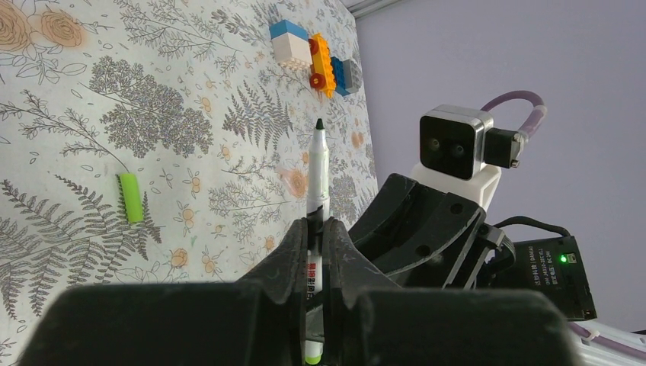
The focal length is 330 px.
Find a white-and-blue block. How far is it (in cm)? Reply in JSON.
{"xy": [283, 27], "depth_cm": 50.4}
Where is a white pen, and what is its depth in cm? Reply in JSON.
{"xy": [319, 152], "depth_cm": 13.3}
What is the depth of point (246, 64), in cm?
45.1
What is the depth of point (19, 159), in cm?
22.0
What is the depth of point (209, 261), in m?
0.35
